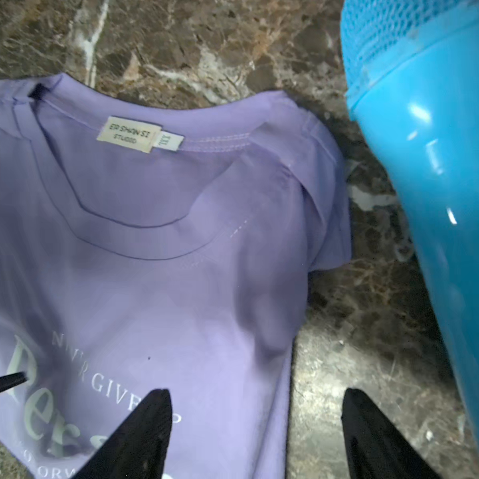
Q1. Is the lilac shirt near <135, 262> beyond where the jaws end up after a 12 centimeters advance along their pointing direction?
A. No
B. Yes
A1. A

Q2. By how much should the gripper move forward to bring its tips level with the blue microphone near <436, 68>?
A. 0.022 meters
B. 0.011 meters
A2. A

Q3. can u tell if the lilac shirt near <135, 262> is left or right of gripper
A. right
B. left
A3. B

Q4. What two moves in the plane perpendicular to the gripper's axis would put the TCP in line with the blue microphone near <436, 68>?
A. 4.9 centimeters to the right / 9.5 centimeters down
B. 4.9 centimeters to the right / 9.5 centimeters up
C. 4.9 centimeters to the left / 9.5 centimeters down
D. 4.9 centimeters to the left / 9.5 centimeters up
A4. B

